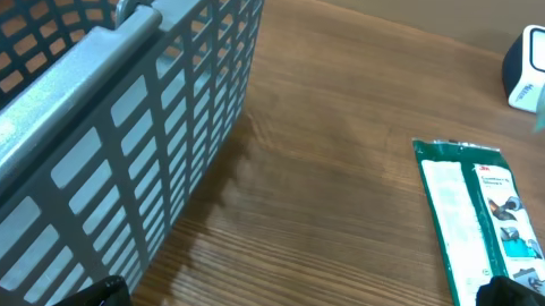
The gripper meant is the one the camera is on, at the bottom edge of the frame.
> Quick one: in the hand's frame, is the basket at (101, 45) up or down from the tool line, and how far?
The up/down offset of the basket at (101, 45) from the tool axis, in the tool frame, is 52mm up.
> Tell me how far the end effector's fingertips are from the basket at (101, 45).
From the end effector fingertips to the basket it is 119mm.
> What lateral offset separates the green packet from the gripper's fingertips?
The side-to-side move that centers the gripper on the green packet is 207mm right.
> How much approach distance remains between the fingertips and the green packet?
Ignoring sideways offset, the green packet is ahead of the fingertips along the approach axis by 280mm.
